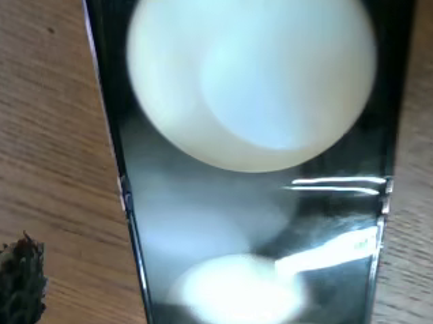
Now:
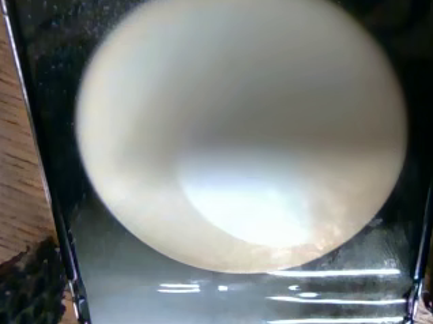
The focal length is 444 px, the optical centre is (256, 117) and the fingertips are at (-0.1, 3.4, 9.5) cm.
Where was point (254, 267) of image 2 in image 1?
[262, 167]
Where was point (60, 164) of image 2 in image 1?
[114, 84]
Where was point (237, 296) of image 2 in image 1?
[249, 190]
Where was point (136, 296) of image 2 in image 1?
[171, 189]
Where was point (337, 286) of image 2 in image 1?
[325, 183]
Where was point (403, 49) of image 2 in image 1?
out of view
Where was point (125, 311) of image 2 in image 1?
[163, 201]
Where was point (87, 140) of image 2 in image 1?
[135, 65]
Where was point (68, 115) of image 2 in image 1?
[121, 45]
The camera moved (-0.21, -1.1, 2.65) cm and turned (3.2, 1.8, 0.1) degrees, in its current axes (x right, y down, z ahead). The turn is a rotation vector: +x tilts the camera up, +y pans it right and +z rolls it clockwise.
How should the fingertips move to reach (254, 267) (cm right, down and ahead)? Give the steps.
Same point in image 1: (262, 167)
Lens distortion: small
With the camera's turn undone = (262, 167) rotated by (-3.2, -1.8, -0.1) degrees = (248, 192)
Parallax in y = 192 - 267 = -75 px
Pixels from centre = 192 - 117 = 75 px
Depth = (focal length × move down - pixels from centre × move ahead) / parallax = (444 × (-1.1) - 75 × 2.65) / (-75) = (-488.4 - 198.75) / (-75) = -687.15 / (-75) = 9.2 cm
Right of the camera = (x - centre x) × depth / focal length = (254 - 256) × 9.2 / 444 = 0.0 cm
Down from the camera = (y - centre y) × depth / focal length = (267 - 117) × 9.2 / 444 = 3.1 cm
Offset = (right, down, depth) - fingertips = (0.0, 3.1, 9.2) - (-0.1, 3.4, 9.5) = (0.1, -0.3, -0.3) cm
Is that point where the fingertips would close? yes
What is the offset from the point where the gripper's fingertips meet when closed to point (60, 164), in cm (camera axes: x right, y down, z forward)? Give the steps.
Same point in image 1: (114, 84)
Lens distortion: small
With the camera's turn undone = (114, 84) rotated by (-3.2, -1.8, -0.1) degrees = (99, 109)
Parallax in y = 109 - 164 = -55 px
Pixels from centre = 109 - 117 = -8 px
Depth = (focal length × move down - pixels from centre × move ahead) / parallax = (444 × (-1.1) - (-8) × 2.65) / (-55) = (-488.4 - (-21.2)) / (-55) = -467.2 / (-55) = 8.5 cm
Right of the camera = (x - centre x) × depth / focal length = (60 - 256) × 8.5 / 444 = -3.8 cm
Down from the camera = (y - centre y) × depth / focal length = (164 - 117) × 8.5 / 444 = 0.9 cm
Offset = (right, down, depth) - fingertips = (-3.8, 0.9, 8.5) - (-0.1, 3.4, 9.5) = (-3.7, -2.5, -1.0) cm
Is that point where the fingertips would close? no
